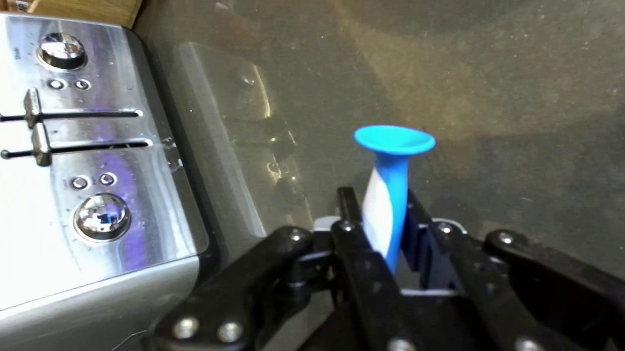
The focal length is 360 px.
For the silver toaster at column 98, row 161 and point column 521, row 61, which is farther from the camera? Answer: the silver toaster at column 98, row 161
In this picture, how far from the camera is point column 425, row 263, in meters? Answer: Depth: 0.131 m.
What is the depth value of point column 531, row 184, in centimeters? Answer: Somewhere near 16.2 cm.
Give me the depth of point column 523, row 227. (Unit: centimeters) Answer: Looks like 16.5 cm.
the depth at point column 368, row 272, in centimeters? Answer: That's 9.4 cm.
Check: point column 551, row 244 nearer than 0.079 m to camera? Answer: no
